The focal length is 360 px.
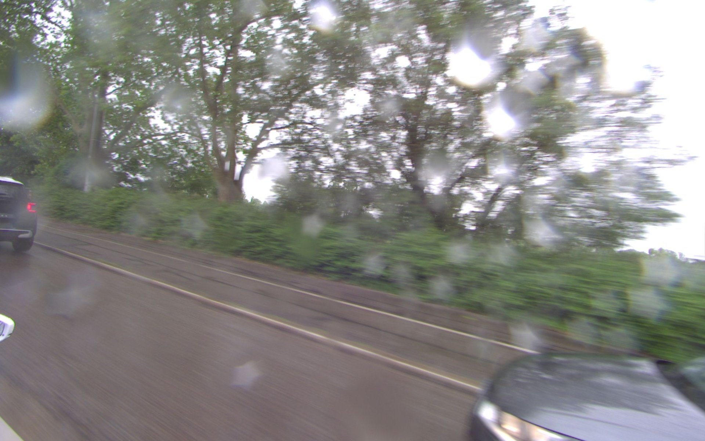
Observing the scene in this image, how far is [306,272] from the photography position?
33.4 feet

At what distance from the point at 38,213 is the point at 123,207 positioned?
24.2ft

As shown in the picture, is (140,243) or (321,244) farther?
(140,243)

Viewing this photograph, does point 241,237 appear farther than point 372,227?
Yes

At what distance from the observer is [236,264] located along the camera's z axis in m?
10.3

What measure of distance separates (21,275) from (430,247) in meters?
8.33

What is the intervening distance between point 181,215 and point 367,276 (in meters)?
7.55

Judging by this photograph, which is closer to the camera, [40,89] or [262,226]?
[262,226]

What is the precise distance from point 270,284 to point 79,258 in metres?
4.62

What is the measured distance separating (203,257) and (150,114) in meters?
19.8

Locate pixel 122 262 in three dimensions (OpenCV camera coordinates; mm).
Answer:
(-5288, 705, 8258)

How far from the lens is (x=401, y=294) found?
861 cm

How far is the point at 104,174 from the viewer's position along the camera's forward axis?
1890cm

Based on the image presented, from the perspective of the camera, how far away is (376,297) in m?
8.15

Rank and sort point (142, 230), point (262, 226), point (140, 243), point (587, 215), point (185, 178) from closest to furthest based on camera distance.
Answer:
point (587, 215)
point (262, 226)
point (140, 243)
point (142, 230)
point (185, 178)

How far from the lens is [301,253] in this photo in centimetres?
996

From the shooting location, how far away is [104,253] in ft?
30.5

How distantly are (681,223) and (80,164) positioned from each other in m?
23.0

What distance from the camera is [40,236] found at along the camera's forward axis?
7.76 m

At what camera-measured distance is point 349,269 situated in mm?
9475

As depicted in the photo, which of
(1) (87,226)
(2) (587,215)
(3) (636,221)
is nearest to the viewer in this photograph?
(3) (636,221)

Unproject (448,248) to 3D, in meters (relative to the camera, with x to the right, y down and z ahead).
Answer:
(2.13, 0.38, 8.15)

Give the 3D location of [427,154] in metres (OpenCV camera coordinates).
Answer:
(1.83, -1.81, 9.00)
